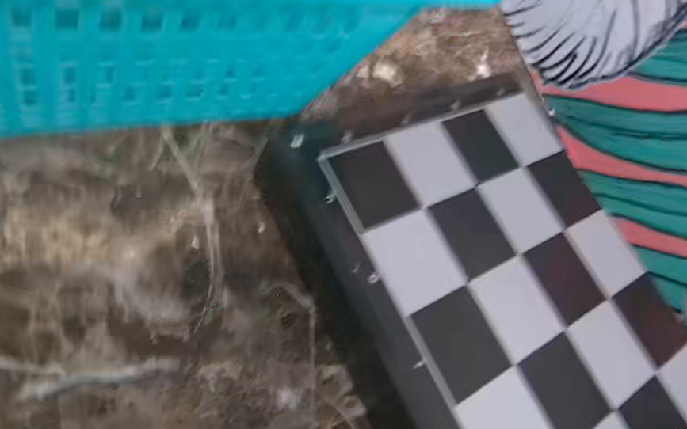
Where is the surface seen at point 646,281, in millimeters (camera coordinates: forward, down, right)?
(253, 29, 136)

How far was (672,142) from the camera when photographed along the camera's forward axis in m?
0.339

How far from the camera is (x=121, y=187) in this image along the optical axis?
19.2cm

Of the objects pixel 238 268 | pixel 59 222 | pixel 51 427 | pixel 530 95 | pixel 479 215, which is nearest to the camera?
pixel 51 427

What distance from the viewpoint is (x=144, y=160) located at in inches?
7.89

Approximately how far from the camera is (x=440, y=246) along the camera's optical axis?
0.207m

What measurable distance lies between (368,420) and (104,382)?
0.306 ft

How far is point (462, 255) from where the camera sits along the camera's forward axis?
0.690 ft

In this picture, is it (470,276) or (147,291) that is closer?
(147,291)

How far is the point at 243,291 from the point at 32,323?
2.76 inches

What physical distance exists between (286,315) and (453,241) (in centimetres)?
7.0

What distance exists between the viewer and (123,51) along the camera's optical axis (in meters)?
0.150

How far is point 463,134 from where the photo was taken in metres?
0.240

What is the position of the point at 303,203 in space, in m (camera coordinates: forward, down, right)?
(0.193, -0.003, -0.015)

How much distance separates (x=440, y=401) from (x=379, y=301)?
36mm

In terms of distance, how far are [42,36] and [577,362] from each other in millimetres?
209

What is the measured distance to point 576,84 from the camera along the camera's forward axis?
1.292 ft

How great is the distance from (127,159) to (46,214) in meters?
0.035

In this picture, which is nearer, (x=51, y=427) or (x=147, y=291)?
(x=51, y=427)

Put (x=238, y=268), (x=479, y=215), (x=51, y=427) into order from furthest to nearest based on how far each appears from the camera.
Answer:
(x=479, y=215), (x=238, y=268), (x=51, y=427)

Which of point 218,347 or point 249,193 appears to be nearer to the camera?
point 218,347

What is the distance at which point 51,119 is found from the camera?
0.176 metres

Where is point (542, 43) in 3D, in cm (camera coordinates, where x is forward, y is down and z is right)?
(41.7, -12.1, 14.9)
